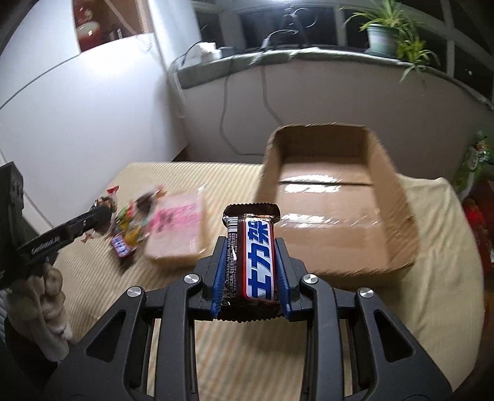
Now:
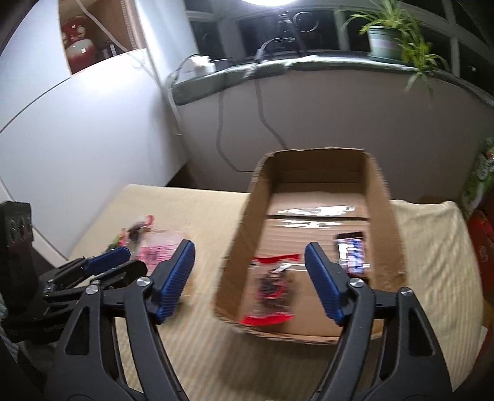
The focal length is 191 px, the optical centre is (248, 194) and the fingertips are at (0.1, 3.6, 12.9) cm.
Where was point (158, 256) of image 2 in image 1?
[174, 218]
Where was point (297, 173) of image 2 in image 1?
[304, 147]
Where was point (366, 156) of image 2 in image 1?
[367, 132]
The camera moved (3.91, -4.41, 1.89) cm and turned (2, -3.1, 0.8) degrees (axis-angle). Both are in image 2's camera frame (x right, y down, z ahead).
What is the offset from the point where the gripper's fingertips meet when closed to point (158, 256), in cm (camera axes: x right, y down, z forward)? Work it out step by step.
Same point in image 1: (174, 218)
Lens distortion: too large to triangulate
Depth by eye: about 22.9 cm
Right of the camera: about -12.2 cm
Down from the camera: about 8.5 cm
Offset = (right, down, depth) - fingertips = (-12.2, 8.5, 22.9) - (0.1, 3.6, 12.9) = (-12.3, 4.9, 10.0) cm
Would closing now pinch that exact spot? no
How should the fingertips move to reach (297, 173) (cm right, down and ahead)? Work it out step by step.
Same point in image 1: (304, 147)
Lens distortion: too large to triangulate
Depth by eye: about 31.8 cm
Right of the camera: about 8.5 cm
Down from the camera: about -3.6 cm
Offset = (right, down, depth) - fingertips = (8.5, -3.6, 31.8) - (0.1, 3.6, 12.9) = (8.4, -7.2, 18.9) cm
Would closing now pinch that exact spot? no
